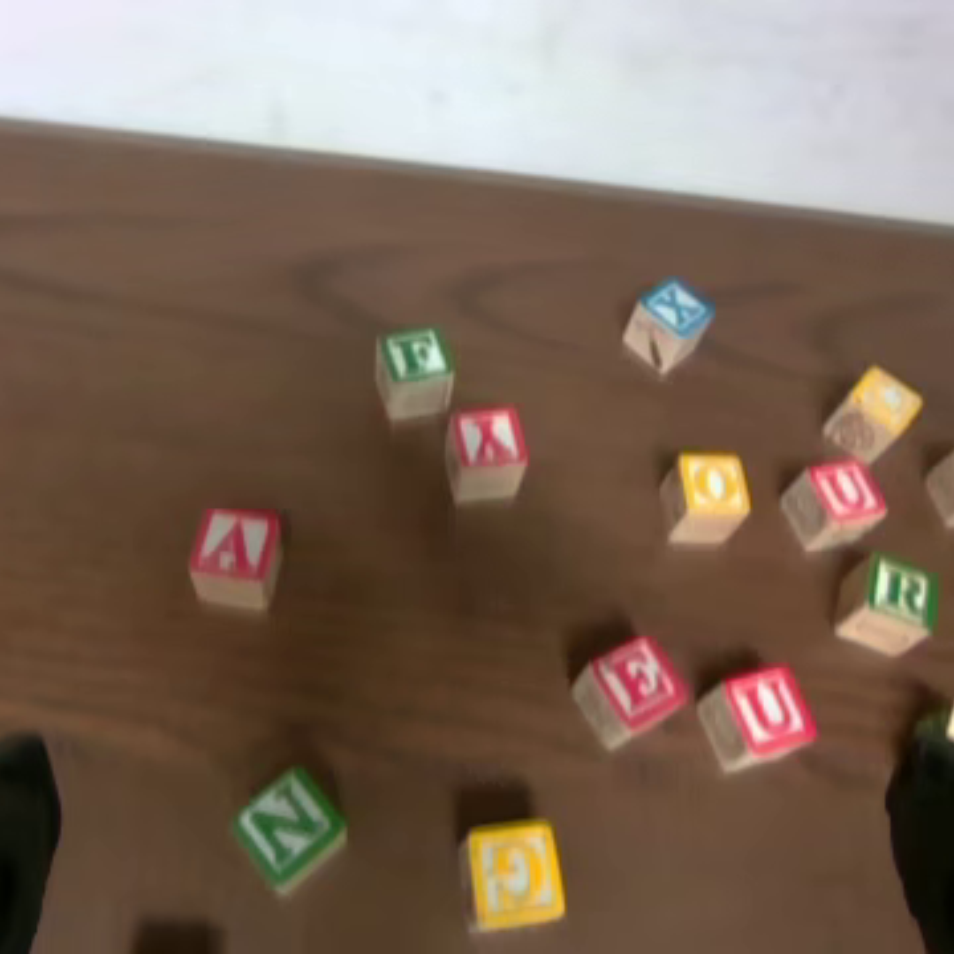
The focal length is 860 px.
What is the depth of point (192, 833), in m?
0.31
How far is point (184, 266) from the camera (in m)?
0.45
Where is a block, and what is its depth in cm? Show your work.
Pixel: (287, 830)
Edge pixels: (253, 860), (324, 801)
Size in the image = sqrt((324 - 253)^2 + (860 - 801)^2) = 92 px
Physical size ≈ 2.9 cm
Depth = focal length * physical size / size in the image = 860 * 2.9 / 92 = 27.1 cm
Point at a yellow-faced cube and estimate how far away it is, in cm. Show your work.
Pixel: (706, 491)
Edge pixels: (704, 454), (704, 544)
Size in the image = 544 - 454 = 90 px
Physical size ≈ 4.2 cm
Depth = focal length * physical size / size in the image = 860 * 4.2 / 90 = 40.1 cm
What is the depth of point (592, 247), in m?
0.50
